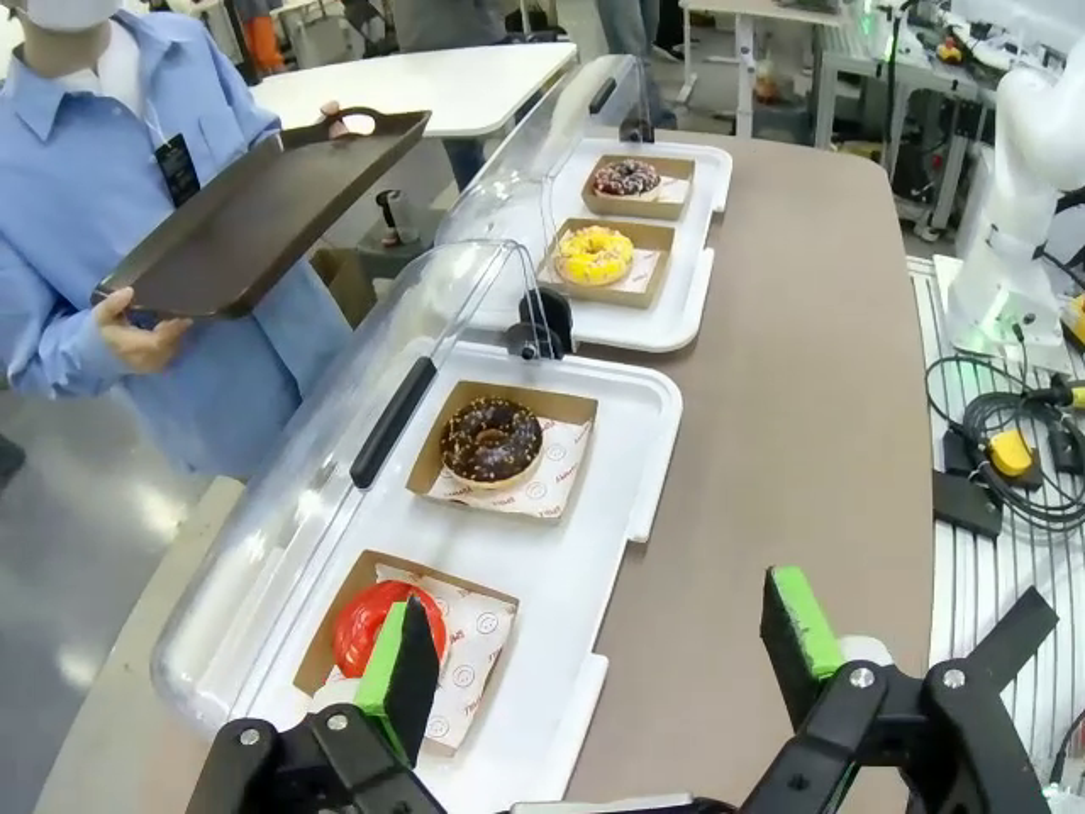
How wide does the chocolate donut @ (492, 441) measure? (Unit: mm)
Answer:
roughly 88 mm
Who's closer to the camera, the chocolate donut @ (492, 441) or the cardboard box @ (672, 168)?
Answer:
the chocolate donut
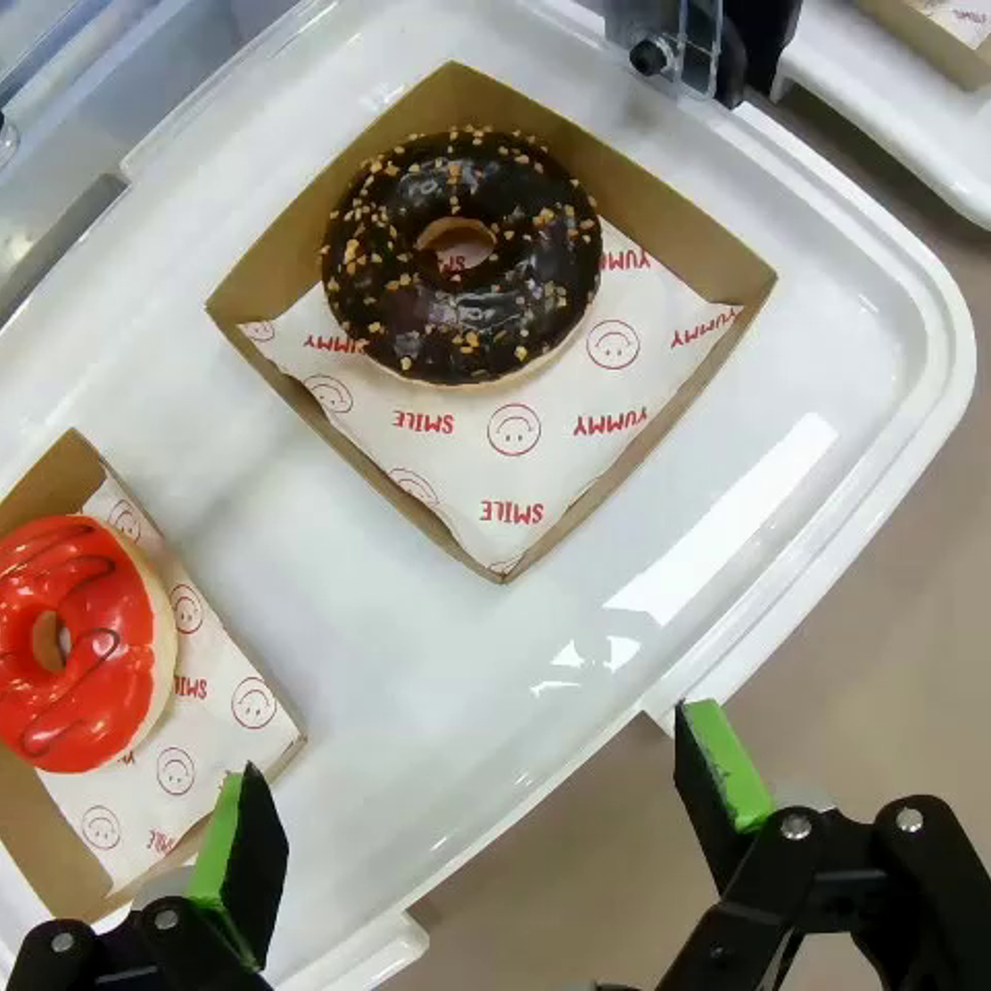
How wide does the nut-sprinkled chocolate donut @ (449, 329) measure? (Unit: mm)
Answer:
roughly 92 mm
